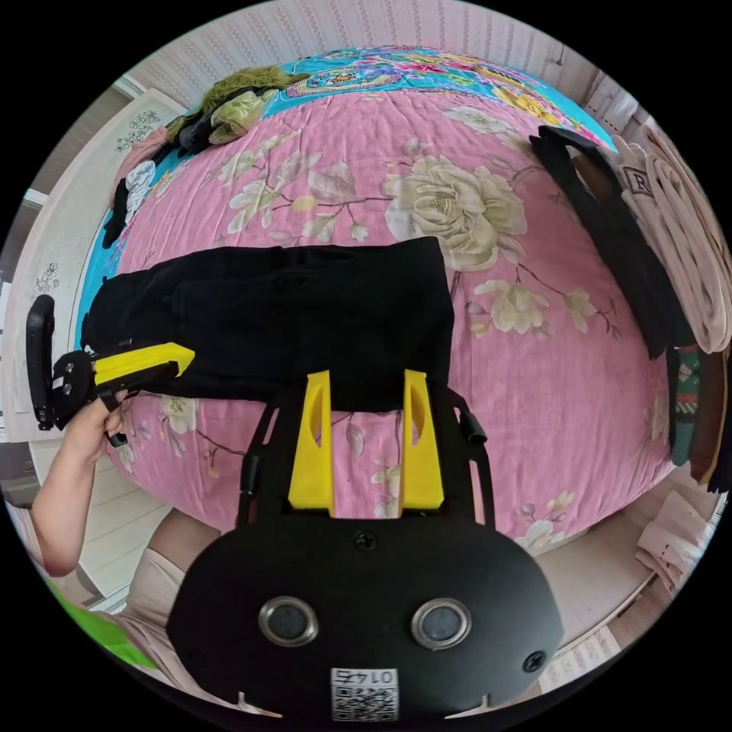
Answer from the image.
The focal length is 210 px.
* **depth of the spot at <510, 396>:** 0.180 meters
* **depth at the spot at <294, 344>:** 0.202 meters
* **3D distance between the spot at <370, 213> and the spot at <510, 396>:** 0.255 meters
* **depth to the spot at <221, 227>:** 0.234 meters
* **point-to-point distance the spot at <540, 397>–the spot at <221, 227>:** 0.466 meters
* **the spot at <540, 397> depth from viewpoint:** 0.173 meters
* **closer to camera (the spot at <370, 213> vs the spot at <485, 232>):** the spot at <485, 232>
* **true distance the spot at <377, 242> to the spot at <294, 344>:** 0.144 meters
